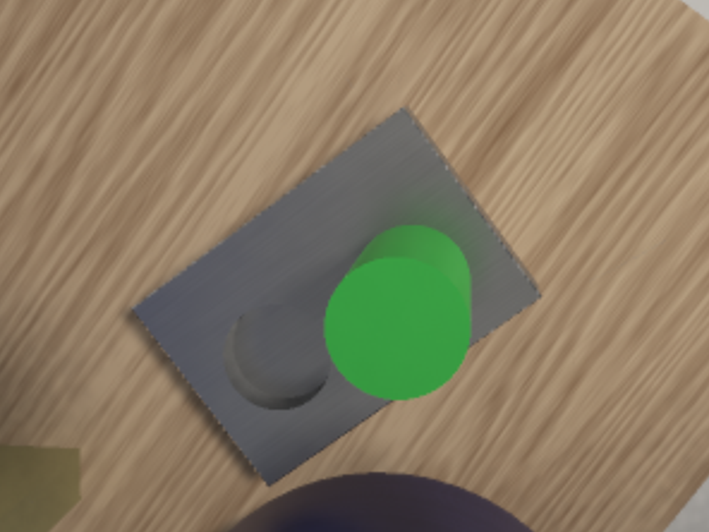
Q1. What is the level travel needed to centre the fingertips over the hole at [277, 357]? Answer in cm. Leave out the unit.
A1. 4.6

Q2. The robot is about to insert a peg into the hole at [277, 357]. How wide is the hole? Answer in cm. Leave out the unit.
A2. 2.8

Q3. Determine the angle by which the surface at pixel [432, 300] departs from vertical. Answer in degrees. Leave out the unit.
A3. 90

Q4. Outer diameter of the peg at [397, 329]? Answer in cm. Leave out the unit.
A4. 3.0

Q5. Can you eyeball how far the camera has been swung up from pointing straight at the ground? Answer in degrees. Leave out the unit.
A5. 14

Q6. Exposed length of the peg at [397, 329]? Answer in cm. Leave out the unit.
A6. 4.3

